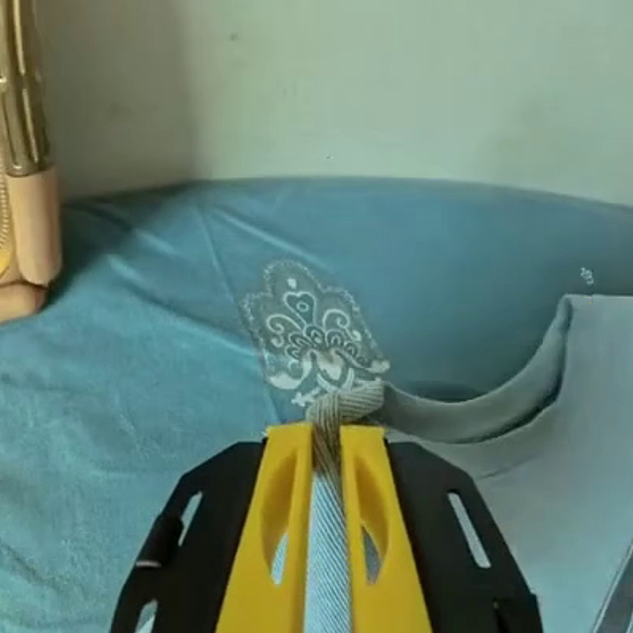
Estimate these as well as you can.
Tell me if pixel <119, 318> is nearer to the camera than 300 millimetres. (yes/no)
No
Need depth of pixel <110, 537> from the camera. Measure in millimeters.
Roughly 309 millimetres
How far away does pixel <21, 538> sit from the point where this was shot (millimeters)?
Roughly 293 millimetres
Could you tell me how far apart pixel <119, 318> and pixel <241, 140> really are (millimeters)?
Roughly 265 millimetres
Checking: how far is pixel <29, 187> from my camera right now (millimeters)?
Roughly 355 millimetres
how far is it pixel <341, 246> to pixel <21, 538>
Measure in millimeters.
Roughly 450 millimetres
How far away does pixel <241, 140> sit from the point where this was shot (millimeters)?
Roughly 543 millimetres
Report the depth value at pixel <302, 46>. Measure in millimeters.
Roughly 484 millimetres
